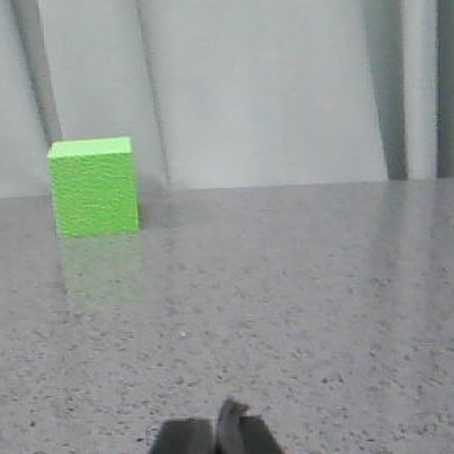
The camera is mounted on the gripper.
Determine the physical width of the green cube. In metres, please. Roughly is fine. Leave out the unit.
0.06
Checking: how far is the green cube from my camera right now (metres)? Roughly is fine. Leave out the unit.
0.55
